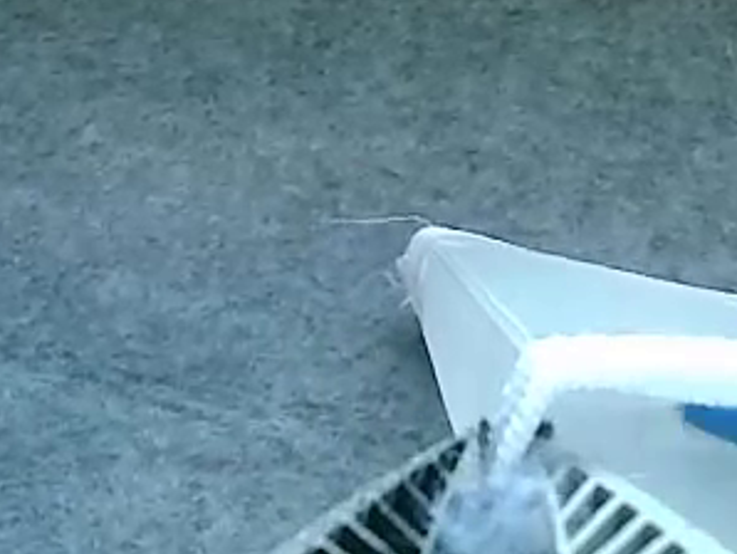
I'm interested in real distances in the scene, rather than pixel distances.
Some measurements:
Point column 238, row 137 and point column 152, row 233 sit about 4.3 cm from each other.
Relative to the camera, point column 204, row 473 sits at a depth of 30.4 cm.
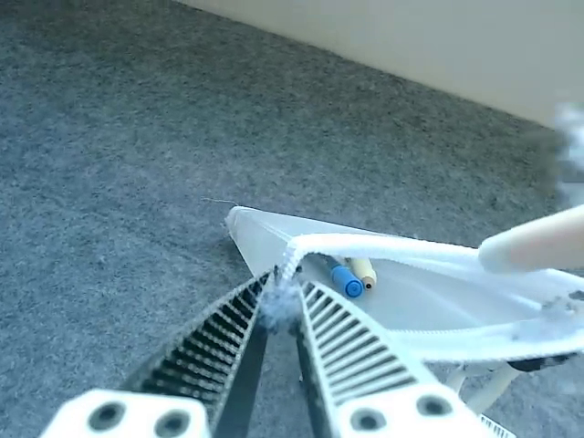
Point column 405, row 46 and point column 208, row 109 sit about 21.4 cm from each other.
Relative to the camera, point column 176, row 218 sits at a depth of 32.5 cm.
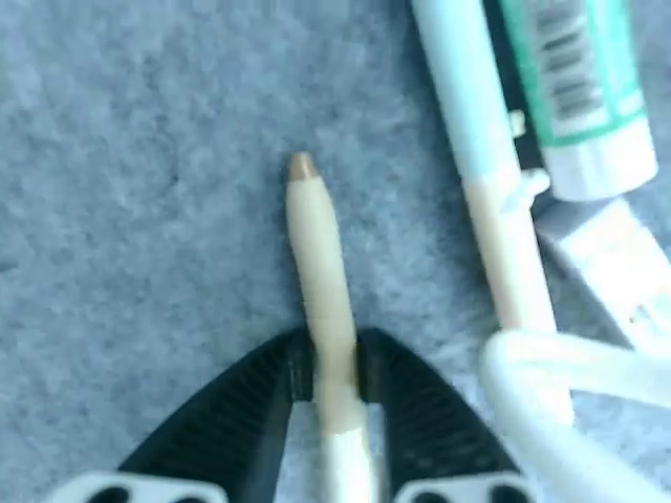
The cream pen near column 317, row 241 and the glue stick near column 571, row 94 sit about 6.3 cm from each other.
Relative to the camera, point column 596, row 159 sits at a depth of 9.9 cm.
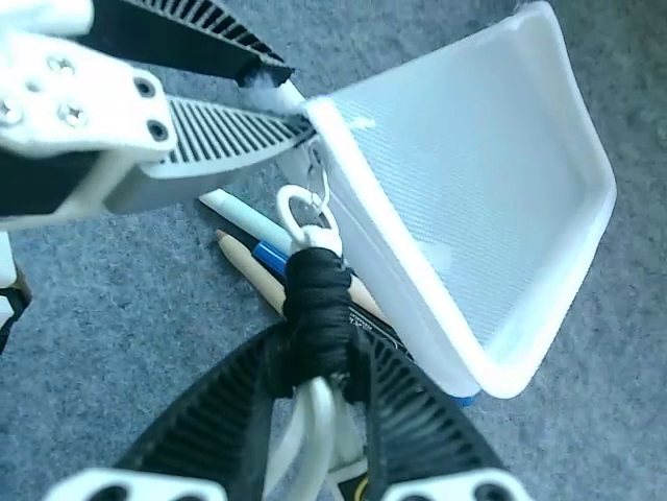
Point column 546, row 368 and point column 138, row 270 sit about 22.7 cm from each other.
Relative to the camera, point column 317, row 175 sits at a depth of 15.6 cm.
